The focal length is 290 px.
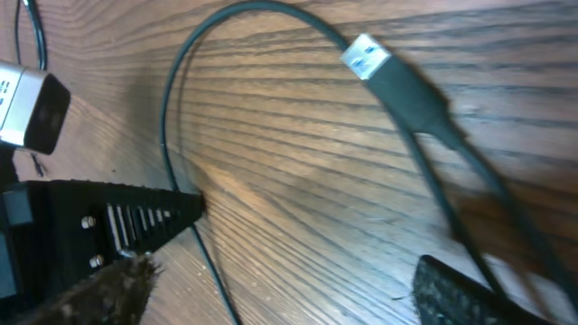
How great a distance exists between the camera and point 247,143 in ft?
0.531

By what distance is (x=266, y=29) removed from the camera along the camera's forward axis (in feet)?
0.453

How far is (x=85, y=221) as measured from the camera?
0.155 m

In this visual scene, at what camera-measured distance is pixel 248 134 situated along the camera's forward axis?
0.160 meters

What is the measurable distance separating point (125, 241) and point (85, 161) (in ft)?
0.745

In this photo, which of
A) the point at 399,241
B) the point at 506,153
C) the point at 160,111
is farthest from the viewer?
the point at 160,111

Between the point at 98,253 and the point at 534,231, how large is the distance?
7.70 inches

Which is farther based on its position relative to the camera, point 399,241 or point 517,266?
point 399,241

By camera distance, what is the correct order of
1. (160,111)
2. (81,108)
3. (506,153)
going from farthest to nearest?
(81,108) → (160,111) → (506,153)

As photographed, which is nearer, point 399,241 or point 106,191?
point 399,241

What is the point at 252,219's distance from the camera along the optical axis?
0.563ft

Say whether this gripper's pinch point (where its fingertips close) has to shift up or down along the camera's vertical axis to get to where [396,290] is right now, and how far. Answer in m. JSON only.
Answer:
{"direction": "down", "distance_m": 0.019}

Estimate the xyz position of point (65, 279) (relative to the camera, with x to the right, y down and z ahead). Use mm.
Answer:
(-112, 60, 146)

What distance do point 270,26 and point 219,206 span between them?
11.2 centimetres

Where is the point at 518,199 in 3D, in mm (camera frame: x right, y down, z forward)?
(72, 12, 90)

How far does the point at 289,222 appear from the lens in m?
0.153

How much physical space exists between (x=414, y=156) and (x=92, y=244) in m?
0.167

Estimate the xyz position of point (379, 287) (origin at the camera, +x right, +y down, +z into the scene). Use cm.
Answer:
(4.0, 5.5, 12.7)

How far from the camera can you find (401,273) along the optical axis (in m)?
0.119

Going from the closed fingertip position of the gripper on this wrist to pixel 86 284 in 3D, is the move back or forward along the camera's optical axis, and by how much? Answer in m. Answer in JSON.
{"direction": "back", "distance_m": 0.027}

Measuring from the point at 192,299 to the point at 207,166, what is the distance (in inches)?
4.85

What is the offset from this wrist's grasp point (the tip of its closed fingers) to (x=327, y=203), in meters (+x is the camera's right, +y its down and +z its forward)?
(0.019, -0.015, 0.041)

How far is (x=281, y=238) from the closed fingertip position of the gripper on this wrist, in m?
0.065

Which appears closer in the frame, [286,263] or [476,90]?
[476,90]

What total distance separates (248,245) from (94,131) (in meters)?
0.235

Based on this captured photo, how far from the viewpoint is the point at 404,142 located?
10.8cm

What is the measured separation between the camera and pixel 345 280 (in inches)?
5.42
